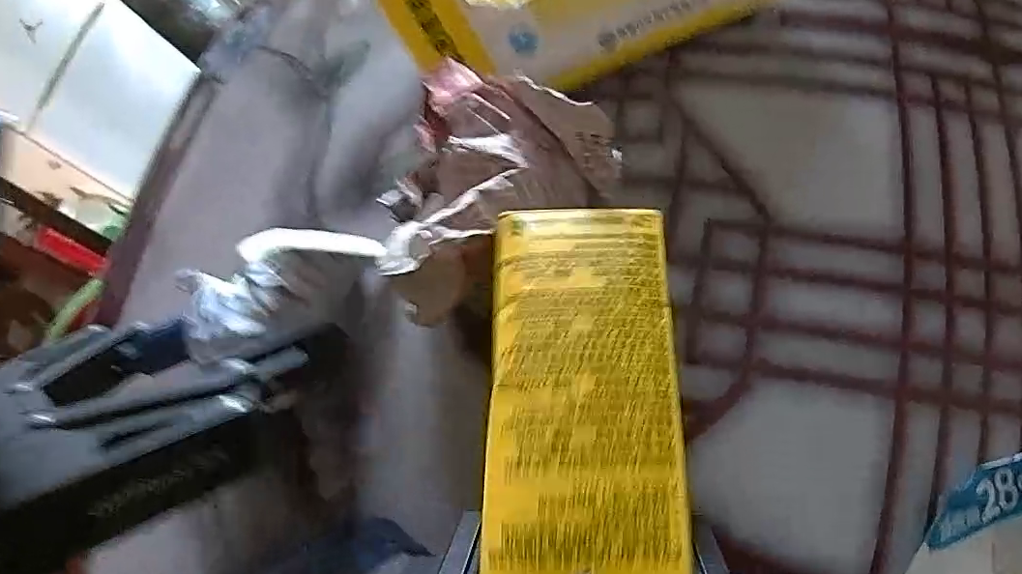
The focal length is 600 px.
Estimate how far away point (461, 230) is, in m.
0.148
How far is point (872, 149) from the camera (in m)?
0.174
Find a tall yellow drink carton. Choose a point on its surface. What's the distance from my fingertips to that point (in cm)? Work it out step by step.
Where the fingertips would meet: at (585, 532), depth ≈ 12.9 cm
Tall yellow drink carton: at (587, 490), depth ≈ 10.5 cm
Forward = object depth - fingertip depth = 10.5 - 12.9 = -2.4 cm
Right of the fingertips ≈ 0.0 cm
Down from the fingertips ≈ -1.5 cm
Distance = sqrt(forward^2 + right^2 + down^2) = sqrt((-2.4)^2 + 0.0^2 + (-1.5)^2) = 2.8 cm
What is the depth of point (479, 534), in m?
0.110
